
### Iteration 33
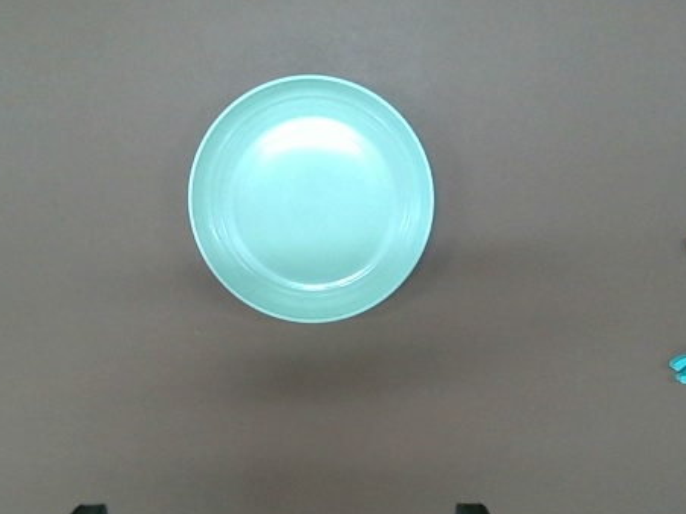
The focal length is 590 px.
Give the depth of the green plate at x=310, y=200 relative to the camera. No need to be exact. The green plate at x=310, y=200 sits about 49 centimetres away.

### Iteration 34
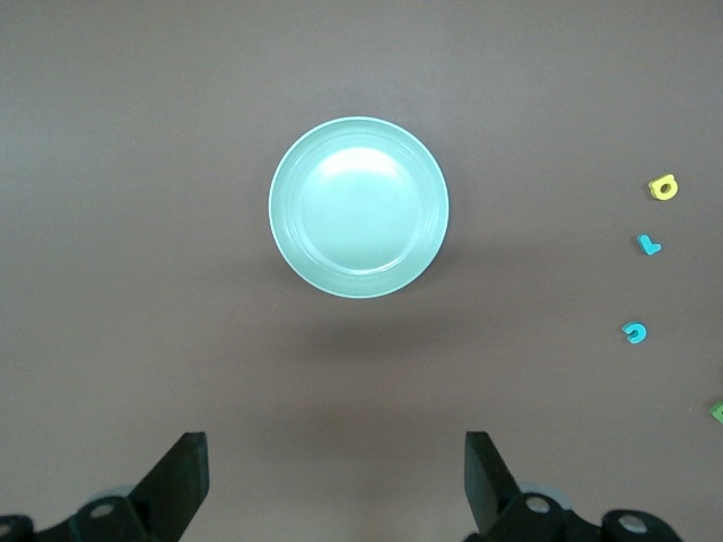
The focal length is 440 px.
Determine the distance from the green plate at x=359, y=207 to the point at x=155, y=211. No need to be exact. It's about 24 centimetres.

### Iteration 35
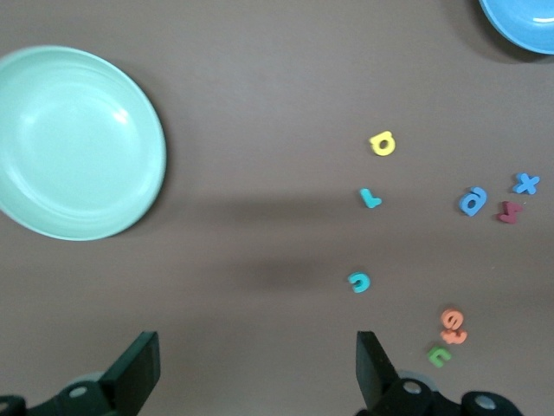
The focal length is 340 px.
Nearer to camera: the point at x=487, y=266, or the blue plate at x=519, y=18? The blue plate at x=519, y=18.
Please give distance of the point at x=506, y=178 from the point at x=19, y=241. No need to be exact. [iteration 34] Estimated: 59 centimetres.

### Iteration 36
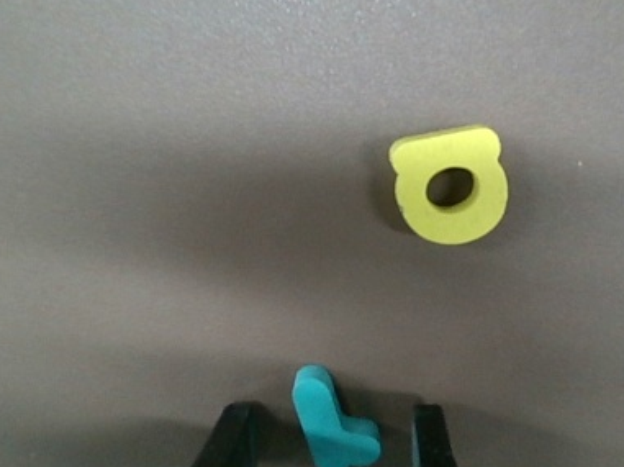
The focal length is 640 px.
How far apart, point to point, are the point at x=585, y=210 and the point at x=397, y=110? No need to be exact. They're about 5 centimetres apart.

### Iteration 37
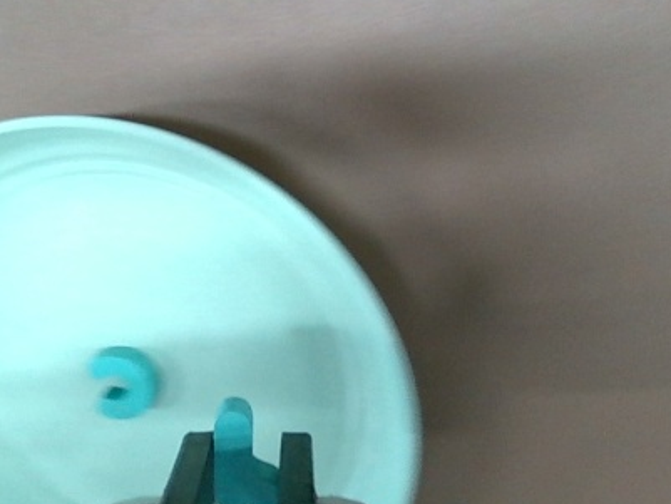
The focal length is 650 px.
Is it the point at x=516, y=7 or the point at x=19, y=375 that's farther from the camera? The point at x=19, y=375, by depth.
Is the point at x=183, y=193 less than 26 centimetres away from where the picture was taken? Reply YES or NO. YES
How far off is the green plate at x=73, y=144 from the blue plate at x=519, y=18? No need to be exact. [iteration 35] I'd say 50 centimetres.
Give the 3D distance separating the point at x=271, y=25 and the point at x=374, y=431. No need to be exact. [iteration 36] I get 10 centimetres.
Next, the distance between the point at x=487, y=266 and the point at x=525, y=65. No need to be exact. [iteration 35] About 24 centimetres.
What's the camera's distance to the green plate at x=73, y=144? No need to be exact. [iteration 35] Around 36 centimetres.
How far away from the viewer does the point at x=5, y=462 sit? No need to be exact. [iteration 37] It's about 23 centimetres away.
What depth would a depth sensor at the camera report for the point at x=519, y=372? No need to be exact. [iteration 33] The depth is 52 centimetres.
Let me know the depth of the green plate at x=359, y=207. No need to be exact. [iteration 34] It's 50 centimetres away.
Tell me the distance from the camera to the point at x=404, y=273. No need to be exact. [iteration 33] Approximately 48 centimetres.
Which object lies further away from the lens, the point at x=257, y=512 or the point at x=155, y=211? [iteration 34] Probably the point at x=257, y=512.
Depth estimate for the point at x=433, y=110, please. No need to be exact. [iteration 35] It's 38 centimetres away.
